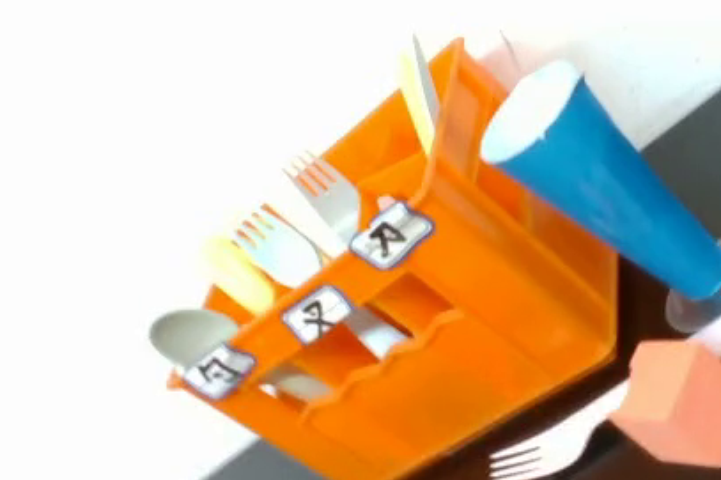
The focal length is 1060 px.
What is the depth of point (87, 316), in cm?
62.3
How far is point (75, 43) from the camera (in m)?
0.517
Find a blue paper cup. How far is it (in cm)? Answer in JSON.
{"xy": [551, 133], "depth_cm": 31.8}
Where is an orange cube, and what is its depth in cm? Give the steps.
Location: (686, 406)
Edge pixels: (662, 458), (703, 347)
Size in the image = sqrt((703 - 662)^2 + (458 - 347)^2) = 118 px
True size ≈ 3.8 cm
Depth = focal length * true size / size in the image = 1060 * 3.8 / 118 = 34.1 cm
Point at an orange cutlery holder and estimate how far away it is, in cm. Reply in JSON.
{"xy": [500, 291], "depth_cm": 36.2}
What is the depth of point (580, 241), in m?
0.393
